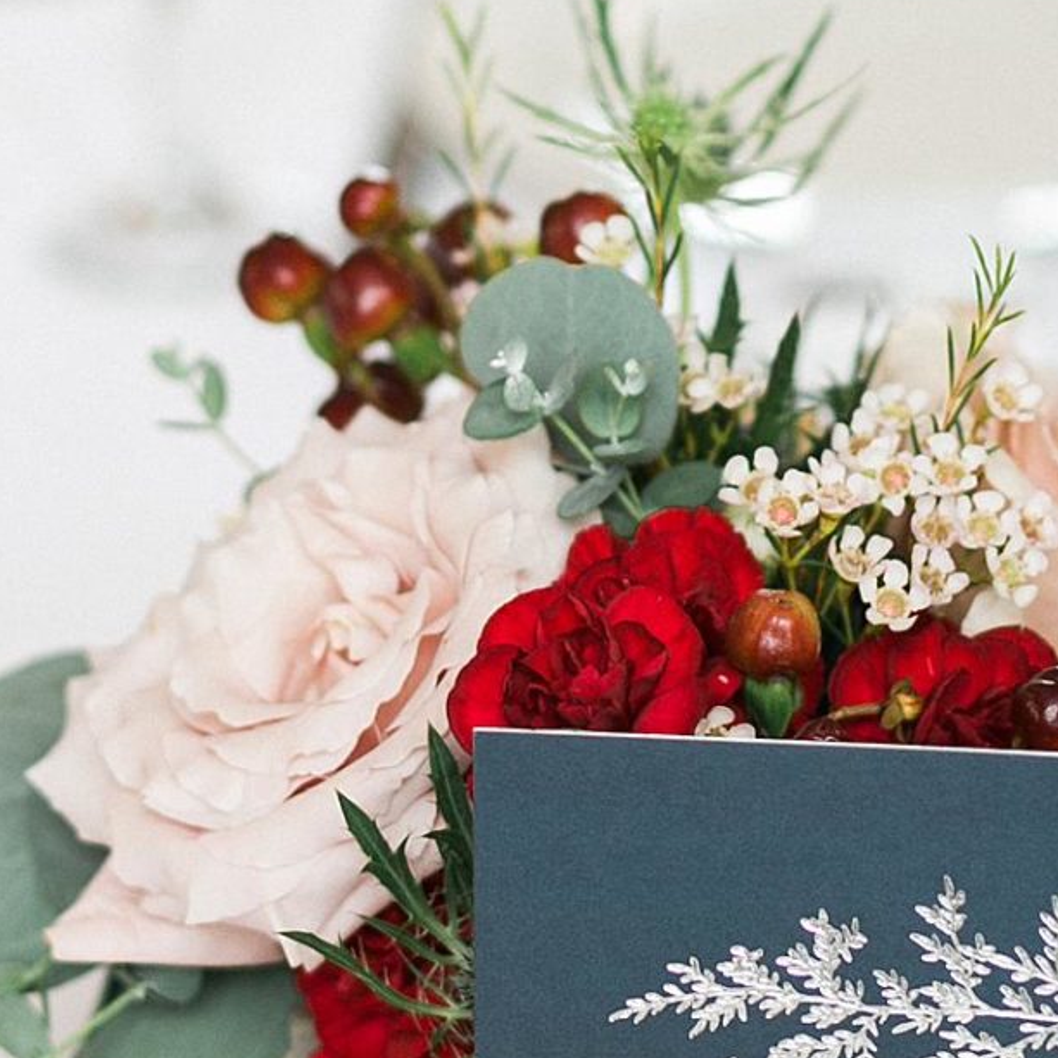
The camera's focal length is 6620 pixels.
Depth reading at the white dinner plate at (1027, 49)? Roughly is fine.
1.6 metres.
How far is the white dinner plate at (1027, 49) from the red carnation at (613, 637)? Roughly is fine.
0.6 metres.
